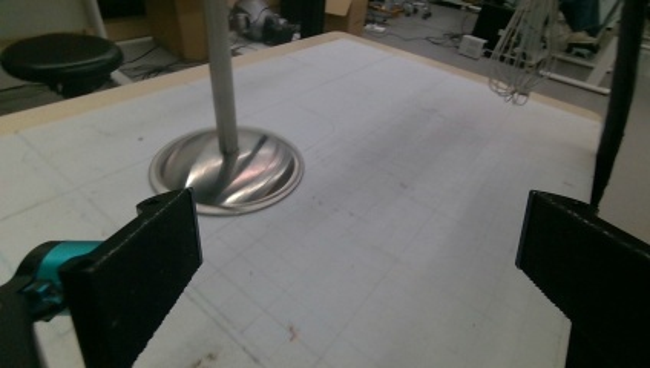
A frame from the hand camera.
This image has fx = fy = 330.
Tell me how far into the scene point (169, 244) sits, measured from the camera. Round it.
Answer: The camera sees point (169, 244) at a depth of 8 cm.
what is distance of point (177, 177) to the camera
Round it.
Answer: The distance from the camera to point (177, 177) comes out to 30 cm.
How far from the camera would you say point (479, 189) is? Round it.
Answer: The distance from the camera to point (479, 189) is 35 cm.
Is it the case that point (26, 65) lies farther from the camera than point (71, 197)?
Answer: yes
What's the straight distance from point (169, 244) over to point (434, 278)? Round it.
Answer: The straight-line distance between point (169, 244) and point (434, 278) is 22 cm.
So how far away from us is point (296, 252) in this picture? Round it.
Answer: The range from the camera to point (296, 252) is 26 cm.
Tell me the distance from the viewpoint to point (434, 278). Round it.
Answer: From where the picture was taken, point (434, 278) is about 25 cm away.
Please give distance of point (26, 65) from point (479, 189). Round it.
Answer: A straight line from point (26, 65) to point (479, 189) would be 119 cm long.
